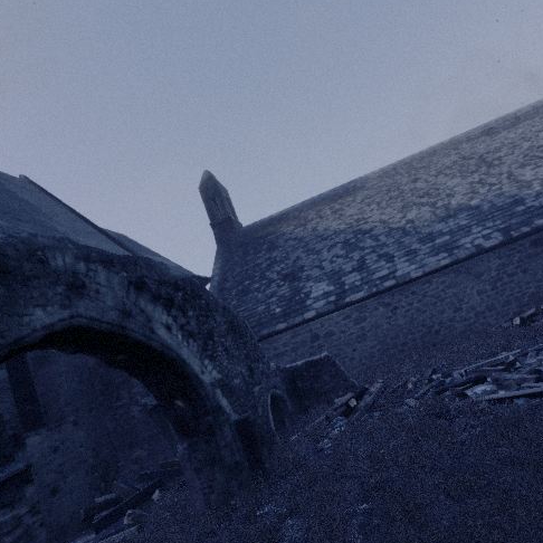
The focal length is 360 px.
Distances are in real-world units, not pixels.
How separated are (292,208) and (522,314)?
12.4m

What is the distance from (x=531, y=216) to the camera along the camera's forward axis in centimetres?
1194

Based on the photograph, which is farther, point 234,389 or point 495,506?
point 234,389

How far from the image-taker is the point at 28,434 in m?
8.04

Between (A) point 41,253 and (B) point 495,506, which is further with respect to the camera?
(A) point 41,253

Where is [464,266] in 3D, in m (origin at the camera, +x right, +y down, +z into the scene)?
(6.75, -0.17, 12.02)

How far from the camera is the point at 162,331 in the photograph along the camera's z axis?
5.95 meters

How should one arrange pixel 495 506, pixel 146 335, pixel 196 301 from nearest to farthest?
1. pixel 495 506
2. pixel 146 335
3. pixel 196 301

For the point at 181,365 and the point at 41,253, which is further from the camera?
the point at 181,365

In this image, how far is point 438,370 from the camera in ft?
32.0

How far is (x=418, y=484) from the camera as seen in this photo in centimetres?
423

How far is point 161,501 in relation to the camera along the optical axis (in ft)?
25.4

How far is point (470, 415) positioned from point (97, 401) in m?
9.27

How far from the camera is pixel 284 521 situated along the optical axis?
5.36 metres

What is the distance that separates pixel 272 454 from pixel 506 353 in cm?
614

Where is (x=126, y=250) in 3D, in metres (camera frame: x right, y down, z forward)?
(-6.14, -0.88, 15.82)

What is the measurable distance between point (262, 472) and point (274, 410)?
10.3ft

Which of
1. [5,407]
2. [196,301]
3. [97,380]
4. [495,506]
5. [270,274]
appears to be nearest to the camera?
[495,506]

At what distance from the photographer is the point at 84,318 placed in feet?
15.2

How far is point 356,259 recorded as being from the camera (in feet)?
46.6

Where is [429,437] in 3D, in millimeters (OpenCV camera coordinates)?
(2538, 2652, 5534)

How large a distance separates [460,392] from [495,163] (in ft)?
40.9

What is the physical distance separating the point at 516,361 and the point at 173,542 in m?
7.91
